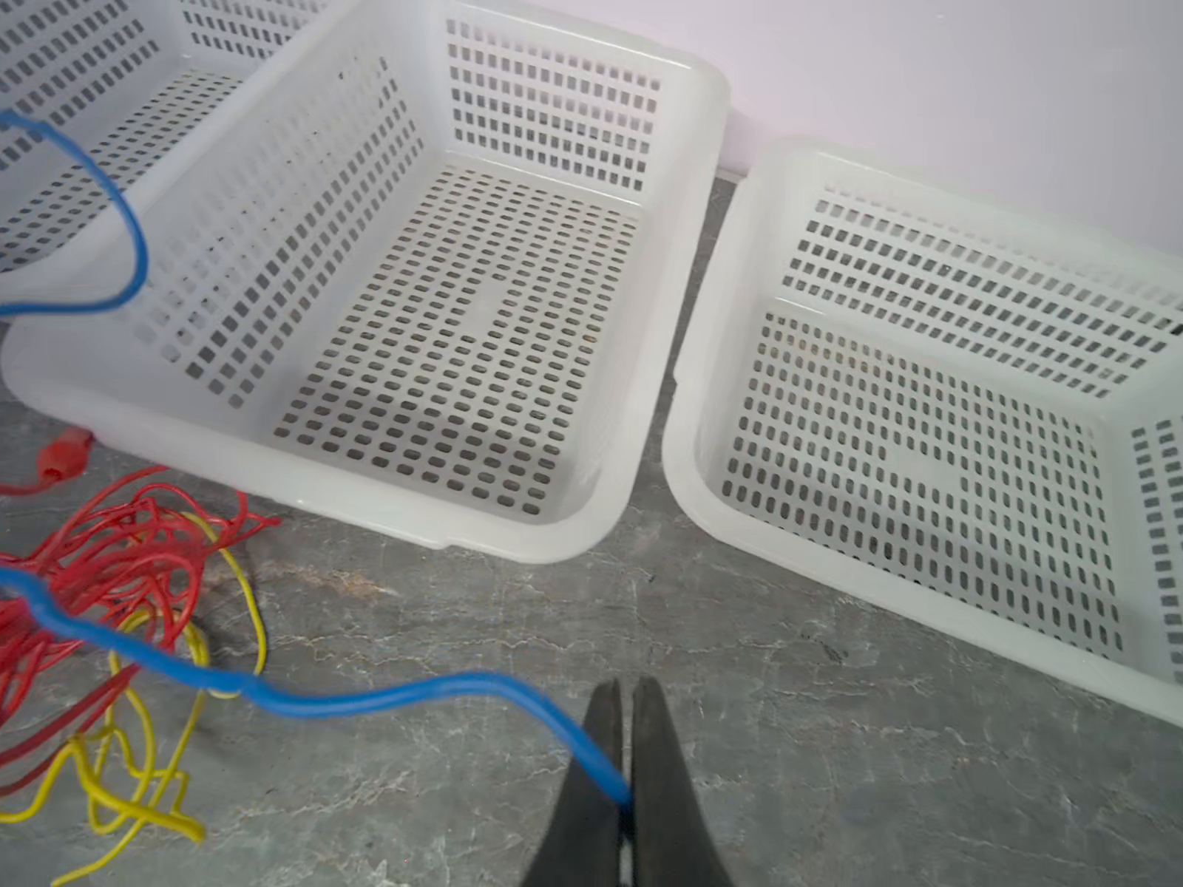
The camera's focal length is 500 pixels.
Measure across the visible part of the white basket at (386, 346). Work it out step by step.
Actual size ≈ 25.7 cm
Opposite edges: (174, 185), (672, 333)
Size in the image = sqrt((672 - 174)^2 + (333 - 185)^2) = 520 px
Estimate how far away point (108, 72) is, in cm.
39.9
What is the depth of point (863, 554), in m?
0.303
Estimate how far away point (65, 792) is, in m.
0.222
